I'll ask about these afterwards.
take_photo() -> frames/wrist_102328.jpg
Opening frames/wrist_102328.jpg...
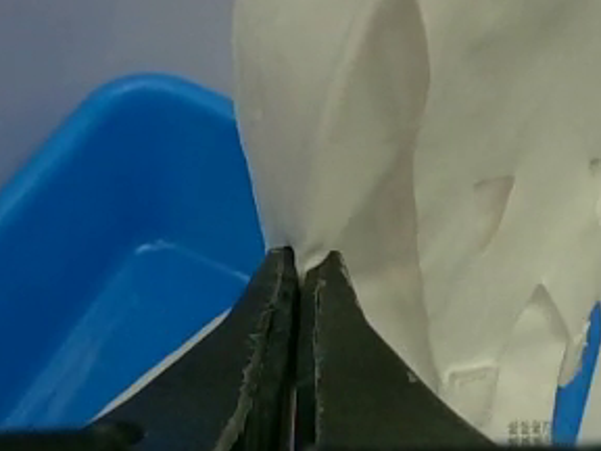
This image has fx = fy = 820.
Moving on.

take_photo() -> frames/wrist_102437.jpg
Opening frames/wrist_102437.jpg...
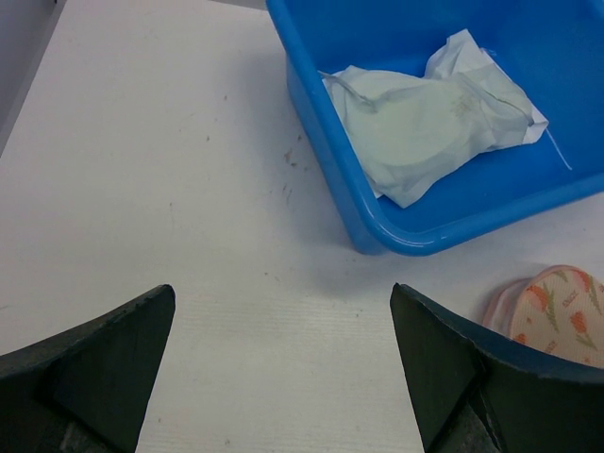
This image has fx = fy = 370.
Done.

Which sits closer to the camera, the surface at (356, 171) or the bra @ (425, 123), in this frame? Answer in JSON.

{"answer": "surface at (356, 171)"}

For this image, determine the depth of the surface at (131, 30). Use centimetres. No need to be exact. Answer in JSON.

{"answer_cm": 46}

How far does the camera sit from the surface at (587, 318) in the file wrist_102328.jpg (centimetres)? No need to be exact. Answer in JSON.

{"answer_cm": 21}

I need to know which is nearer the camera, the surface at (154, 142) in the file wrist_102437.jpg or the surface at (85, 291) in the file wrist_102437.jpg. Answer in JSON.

{"answer": "surface at (85, 291) in the file wrist_102437.jpg"}

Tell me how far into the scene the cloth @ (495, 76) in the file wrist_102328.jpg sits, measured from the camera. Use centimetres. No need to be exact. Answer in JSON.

{"answer_cm": 15}

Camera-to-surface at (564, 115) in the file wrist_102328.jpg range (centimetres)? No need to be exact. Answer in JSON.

{"answer_cm": 18}

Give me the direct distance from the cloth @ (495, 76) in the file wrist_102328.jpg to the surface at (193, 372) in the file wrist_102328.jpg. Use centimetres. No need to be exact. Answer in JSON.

{"answer_cm": 9}

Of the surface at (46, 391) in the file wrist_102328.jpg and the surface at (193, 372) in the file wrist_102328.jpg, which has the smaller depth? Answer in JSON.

{"answer": "surface at (193, 372) in the file wrist_102328.jpg"}

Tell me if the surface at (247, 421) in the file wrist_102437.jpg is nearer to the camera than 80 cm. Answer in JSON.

{"answer": true}

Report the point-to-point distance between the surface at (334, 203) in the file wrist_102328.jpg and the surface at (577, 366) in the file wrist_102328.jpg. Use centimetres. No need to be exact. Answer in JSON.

{"answer_cm": 11}

